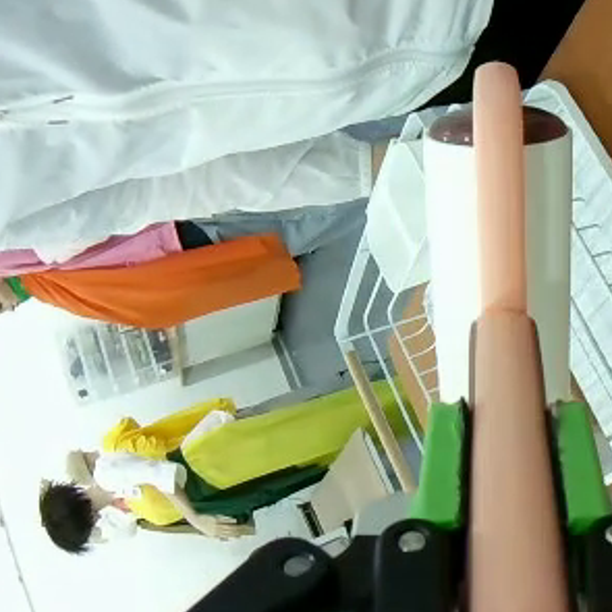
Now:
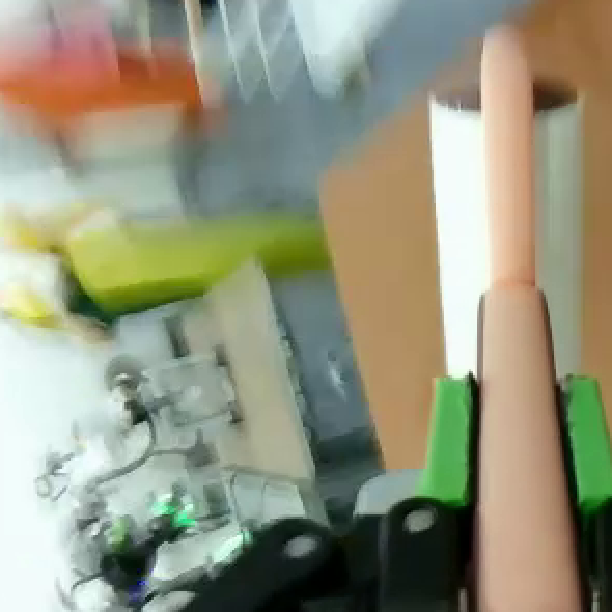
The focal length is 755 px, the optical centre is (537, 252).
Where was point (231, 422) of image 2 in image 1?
hidden
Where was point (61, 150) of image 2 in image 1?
[167, 359]
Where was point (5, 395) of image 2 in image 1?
[153, 601]
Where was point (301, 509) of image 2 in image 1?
out of view
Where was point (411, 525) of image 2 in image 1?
on the gripper
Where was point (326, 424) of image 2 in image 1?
hidden
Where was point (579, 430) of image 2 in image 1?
on the gripper
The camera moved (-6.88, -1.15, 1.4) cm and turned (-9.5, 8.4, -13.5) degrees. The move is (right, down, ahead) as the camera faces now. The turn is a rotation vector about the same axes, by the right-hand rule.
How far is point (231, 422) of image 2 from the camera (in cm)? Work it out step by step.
Match in image 1: hidden, so can't triangulate
Depth by eye ~ 227.4 cm
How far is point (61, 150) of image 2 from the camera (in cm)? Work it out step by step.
Match in image 1: (167, 359)
Lens distortion: too large to triangulate
Depth by eye ~ 465.9 cm
